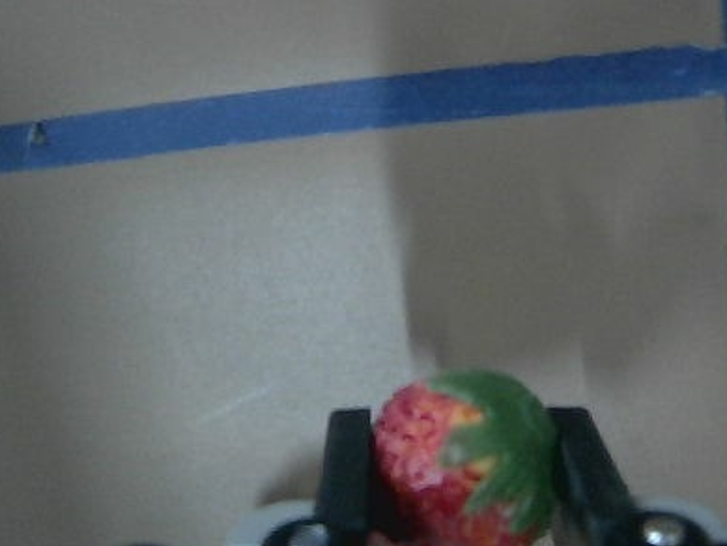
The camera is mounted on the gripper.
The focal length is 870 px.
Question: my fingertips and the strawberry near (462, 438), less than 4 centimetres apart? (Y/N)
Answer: Y.

